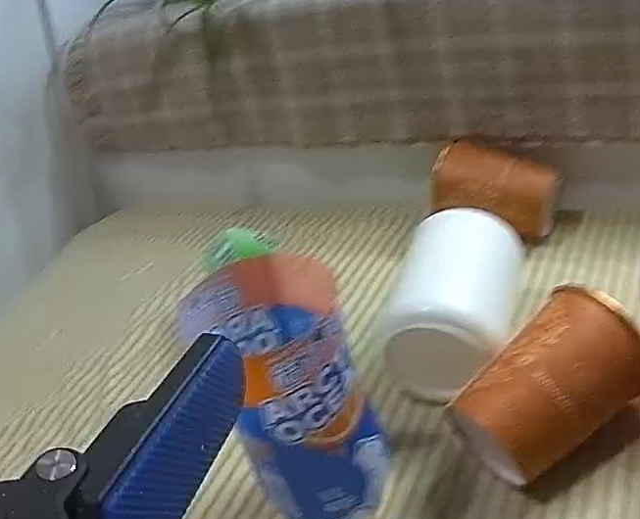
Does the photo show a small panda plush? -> no
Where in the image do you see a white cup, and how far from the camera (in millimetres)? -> [451, 311], 299 mm
